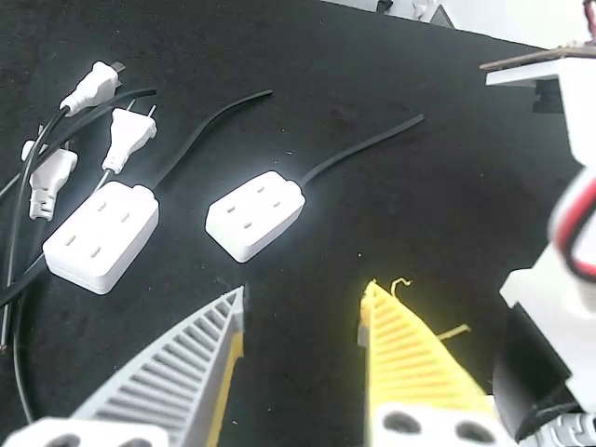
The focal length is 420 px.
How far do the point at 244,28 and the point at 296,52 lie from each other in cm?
4.6

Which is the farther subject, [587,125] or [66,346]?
[66,346]

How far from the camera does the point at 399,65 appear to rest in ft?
1.188

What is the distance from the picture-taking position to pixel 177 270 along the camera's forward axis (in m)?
0.208

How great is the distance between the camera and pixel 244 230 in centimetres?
20.7

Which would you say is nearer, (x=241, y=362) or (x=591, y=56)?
(x=591, y=56)

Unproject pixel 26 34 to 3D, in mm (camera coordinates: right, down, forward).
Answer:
(-170, -120, 276)

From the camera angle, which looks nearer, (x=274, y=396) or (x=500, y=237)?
(x=274, y=396)

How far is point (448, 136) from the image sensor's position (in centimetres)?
32.2

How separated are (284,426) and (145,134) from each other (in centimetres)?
16.8

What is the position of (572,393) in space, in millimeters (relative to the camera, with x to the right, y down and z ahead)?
(81, 49, 120)

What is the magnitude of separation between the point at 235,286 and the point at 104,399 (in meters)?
0.134

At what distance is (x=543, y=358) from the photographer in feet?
0.399

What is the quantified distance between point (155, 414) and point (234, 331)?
0.033 meters

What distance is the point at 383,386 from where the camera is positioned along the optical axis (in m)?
0.088

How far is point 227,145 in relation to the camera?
10.37 inches

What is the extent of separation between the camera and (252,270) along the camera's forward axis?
8.59 inches

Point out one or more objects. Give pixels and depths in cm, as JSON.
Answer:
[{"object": "socket block", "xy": [100, 233], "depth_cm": 18.6}]
